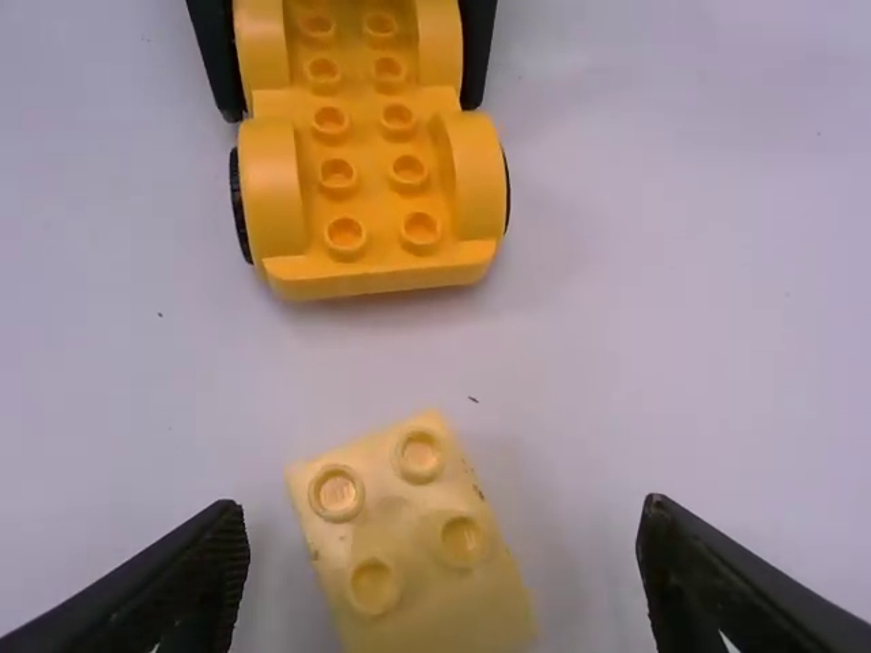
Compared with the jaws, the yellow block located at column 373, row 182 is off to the left.
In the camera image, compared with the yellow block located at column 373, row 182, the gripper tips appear lower.
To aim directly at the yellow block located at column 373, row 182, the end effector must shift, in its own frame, up.
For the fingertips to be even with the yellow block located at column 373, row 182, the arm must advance 5.4 cm.
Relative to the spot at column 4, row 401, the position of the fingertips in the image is lower.
